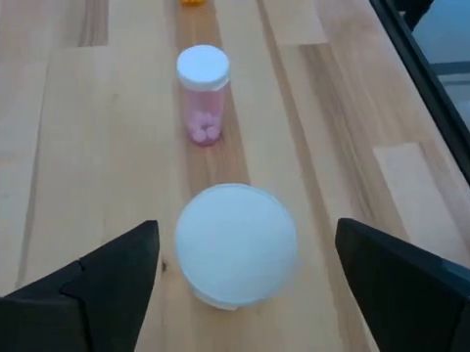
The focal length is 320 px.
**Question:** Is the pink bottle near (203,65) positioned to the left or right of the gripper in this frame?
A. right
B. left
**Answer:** B. left

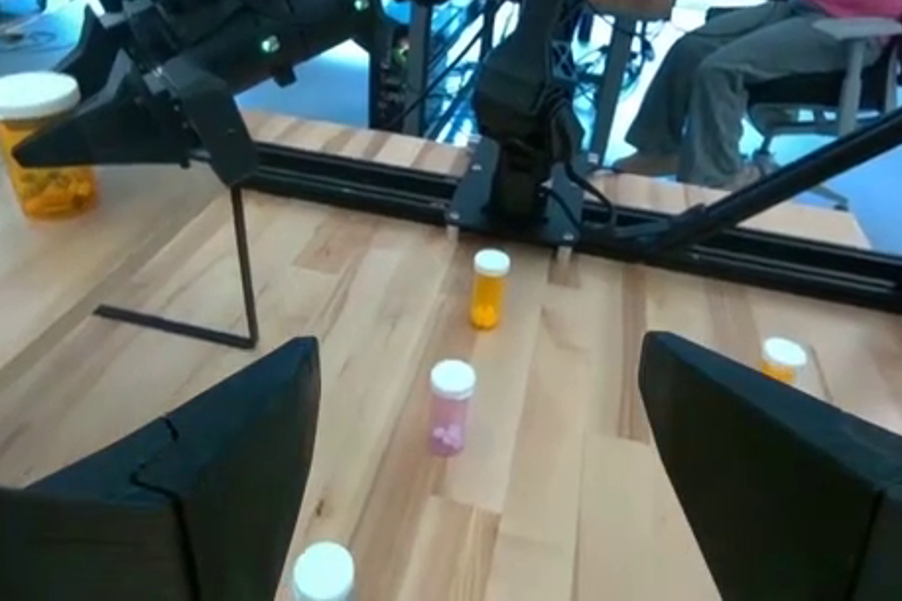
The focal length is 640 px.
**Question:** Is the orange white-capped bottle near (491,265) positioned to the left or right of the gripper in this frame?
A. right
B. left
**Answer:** A. right

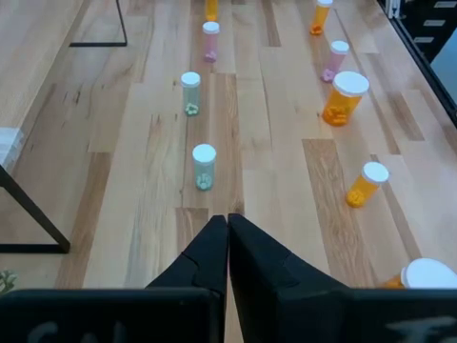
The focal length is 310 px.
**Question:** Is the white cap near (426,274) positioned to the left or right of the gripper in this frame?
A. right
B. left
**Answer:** A. right

